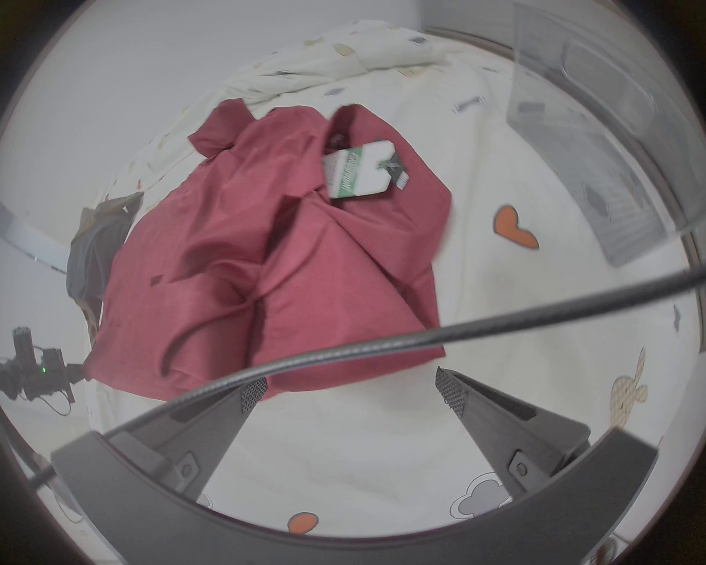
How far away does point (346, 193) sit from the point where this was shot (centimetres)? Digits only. 13.5
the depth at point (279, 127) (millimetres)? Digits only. 207
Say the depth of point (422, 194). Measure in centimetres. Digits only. 10.8
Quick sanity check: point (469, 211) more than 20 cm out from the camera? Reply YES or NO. NO
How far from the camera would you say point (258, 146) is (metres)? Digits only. 0.205
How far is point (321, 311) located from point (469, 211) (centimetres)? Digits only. 12.7
